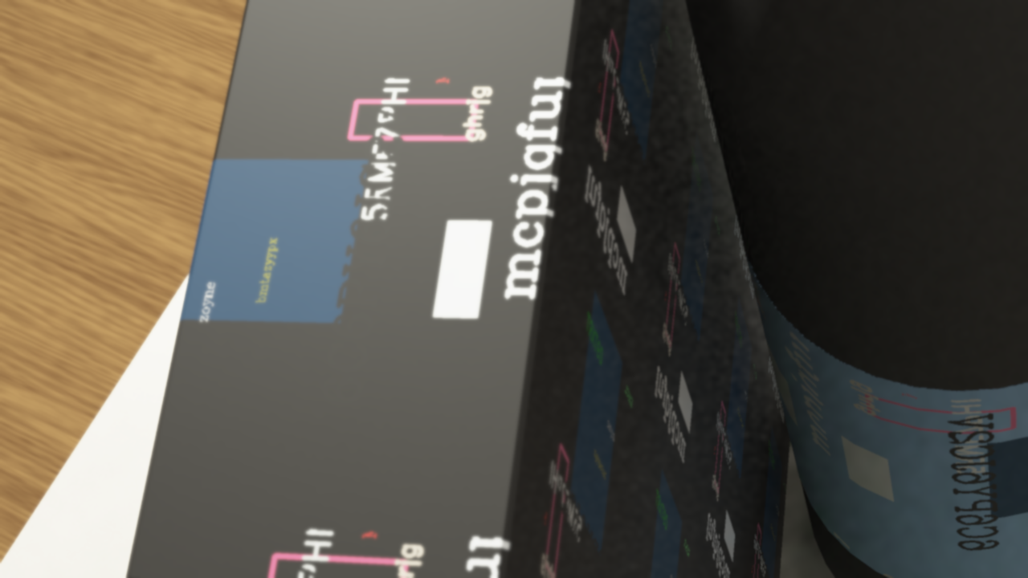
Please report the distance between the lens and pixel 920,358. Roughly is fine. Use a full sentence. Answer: Pixel 920,358 is at a depth of 41 cm.
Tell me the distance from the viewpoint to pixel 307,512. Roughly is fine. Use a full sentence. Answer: The distance between the lens and pixel 307,512 is 30 cm.
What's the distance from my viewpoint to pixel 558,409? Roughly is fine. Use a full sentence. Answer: The camera sees pixel 558,409 at a depth of 32 cm.
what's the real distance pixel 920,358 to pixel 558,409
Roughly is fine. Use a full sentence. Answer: The straight-line distance between pixel 920,358 and pixel 558,409 is 12 cm.
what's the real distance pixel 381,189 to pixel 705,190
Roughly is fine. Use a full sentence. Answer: Pixel 381,189 and pixel 705,190 sit about 14 cm from each other.
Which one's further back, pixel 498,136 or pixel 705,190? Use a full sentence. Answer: Comparing pixel 705,190 and pixel 498,136, the more distant object is pixel 705,190.
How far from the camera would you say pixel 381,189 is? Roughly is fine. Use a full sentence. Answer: The scene depth at pixel 381,189 is 32 cm.
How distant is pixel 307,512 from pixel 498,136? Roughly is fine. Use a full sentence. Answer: A straight line from pixel 498,136 to pixel 307,512 would be 6 cm long.
